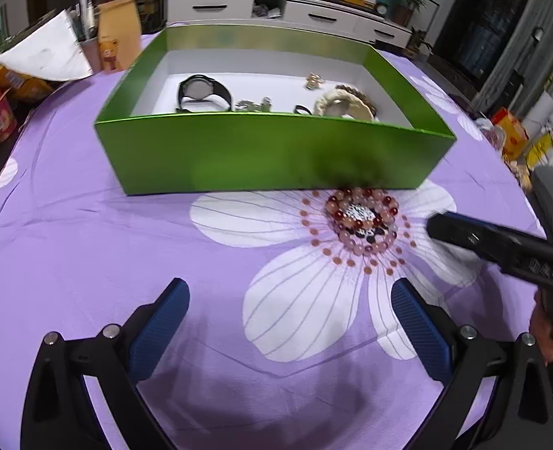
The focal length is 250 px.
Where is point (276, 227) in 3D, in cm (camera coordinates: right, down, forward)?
(0.0, 0.2, 18.0)

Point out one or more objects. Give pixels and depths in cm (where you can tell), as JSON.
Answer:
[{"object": "black watch", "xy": [205, 92], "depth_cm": 22.9}, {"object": "purple flowered cloth", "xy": [87, 244], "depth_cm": 14.6}, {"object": "box", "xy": [249, 151], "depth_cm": 15.4}, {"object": "cream bangle", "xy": [342, 104]}, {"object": "bracelet", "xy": [388, 215]}, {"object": "white sheet", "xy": [47, 53]}]

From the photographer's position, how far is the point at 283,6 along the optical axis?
1.264m

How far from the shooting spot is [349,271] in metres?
0.171

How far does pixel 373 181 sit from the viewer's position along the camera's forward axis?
0.203 m

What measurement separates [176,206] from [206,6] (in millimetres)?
1764

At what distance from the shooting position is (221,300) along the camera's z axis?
5.84 inches

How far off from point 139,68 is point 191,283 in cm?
18.5

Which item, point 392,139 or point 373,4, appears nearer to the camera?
point 392,139

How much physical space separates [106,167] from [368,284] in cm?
23.9

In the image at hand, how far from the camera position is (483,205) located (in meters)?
0.239

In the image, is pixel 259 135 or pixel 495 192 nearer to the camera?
pixel 259 135

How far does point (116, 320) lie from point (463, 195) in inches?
14.20

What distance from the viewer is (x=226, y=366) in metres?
0.128

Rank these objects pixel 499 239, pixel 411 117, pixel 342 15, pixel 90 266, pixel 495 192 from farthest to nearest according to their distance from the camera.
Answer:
pixel 342 15 → pixel 495 192 → pixel 411 117 → pixel 90 266 → pixel 499 239

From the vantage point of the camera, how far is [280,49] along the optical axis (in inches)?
10.23

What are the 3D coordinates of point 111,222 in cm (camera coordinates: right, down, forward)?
(-12.6, 0.1, 15.8)

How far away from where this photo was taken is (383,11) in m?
1.401
